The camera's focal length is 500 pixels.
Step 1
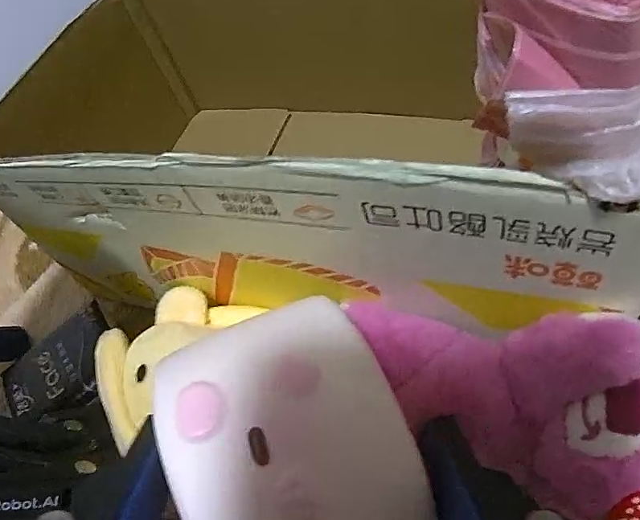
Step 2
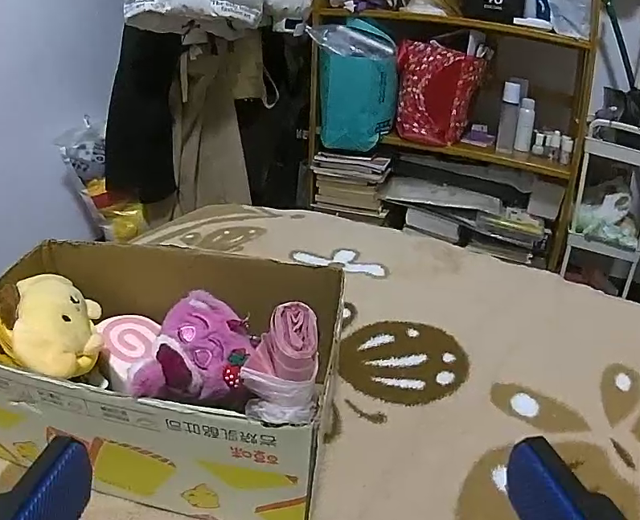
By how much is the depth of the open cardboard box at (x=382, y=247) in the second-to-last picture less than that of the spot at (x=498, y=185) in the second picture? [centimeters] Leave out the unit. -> 110.4
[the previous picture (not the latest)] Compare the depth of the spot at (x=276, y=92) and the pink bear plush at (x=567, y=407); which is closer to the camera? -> pink bear plush at (x=567, y=407)
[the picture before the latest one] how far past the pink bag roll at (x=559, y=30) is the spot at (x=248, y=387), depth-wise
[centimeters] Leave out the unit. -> 2.4
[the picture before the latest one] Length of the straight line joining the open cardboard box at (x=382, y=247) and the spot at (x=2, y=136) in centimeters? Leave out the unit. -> 17.2
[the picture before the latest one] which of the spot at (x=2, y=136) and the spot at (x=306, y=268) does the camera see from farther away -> spot at (x=2, y=136)
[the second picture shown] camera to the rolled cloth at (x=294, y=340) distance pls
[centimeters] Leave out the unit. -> 22.0
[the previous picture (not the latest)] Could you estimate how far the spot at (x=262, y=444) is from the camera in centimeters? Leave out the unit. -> 9.1
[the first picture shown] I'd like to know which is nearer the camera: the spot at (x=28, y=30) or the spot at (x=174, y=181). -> spot at (x=174, y=181)
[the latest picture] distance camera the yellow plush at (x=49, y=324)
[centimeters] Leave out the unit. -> 28.4
